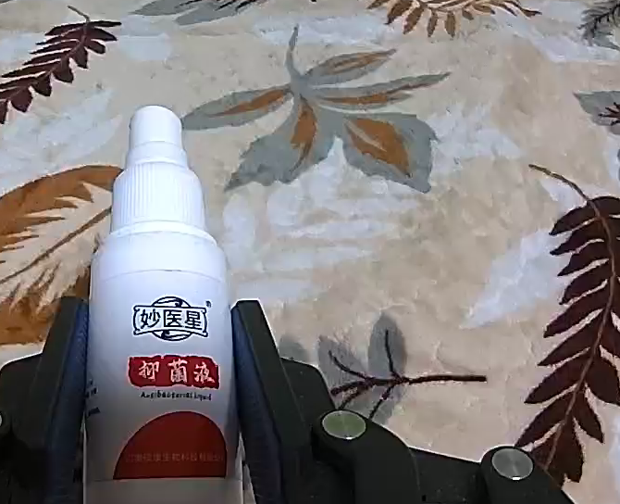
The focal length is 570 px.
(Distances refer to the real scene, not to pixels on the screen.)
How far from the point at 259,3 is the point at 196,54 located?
88 mm

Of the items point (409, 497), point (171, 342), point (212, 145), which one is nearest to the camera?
point (409, 497)

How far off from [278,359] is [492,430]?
0.139 meters

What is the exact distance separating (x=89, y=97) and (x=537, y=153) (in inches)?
11.29

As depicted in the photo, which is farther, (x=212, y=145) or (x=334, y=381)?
(x=212, y=145)

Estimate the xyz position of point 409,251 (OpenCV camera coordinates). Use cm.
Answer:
(4.7, 0.1, 26.4)

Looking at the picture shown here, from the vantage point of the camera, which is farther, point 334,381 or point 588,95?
point 588,95

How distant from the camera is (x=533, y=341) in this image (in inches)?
9.13

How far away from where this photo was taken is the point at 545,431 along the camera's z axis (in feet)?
0.678

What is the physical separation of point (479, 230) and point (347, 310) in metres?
0.082

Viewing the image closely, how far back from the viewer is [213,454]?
0.328 ft

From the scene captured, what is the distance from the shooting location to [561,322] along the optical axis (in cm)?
23.7

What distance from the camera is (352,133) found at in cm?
32.3

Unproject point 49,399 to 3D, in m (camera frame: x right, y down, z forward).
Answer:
(-0.040, 0.025, 0.082)

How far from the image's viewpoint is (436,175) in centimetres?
29.8

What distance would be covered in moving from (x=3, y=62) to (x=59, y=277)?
0.732 ft

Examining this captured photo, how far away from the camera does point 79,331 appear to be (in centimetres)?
10.3

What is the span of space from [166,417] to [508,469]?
0.060m

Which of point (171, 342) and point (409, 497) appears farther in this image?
point (171, 342)

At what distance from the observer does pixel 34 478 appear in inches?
2.74

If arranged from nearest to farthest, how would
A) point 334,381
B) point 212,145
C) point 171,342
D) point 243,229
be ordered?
point 171,342 → point 334,381 → point 243,229 → point 212,145

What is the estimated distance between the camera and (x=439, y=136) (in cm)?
31.8

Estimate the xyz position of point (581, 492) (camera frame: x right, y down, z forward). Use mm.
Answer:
(112, 95, 191)
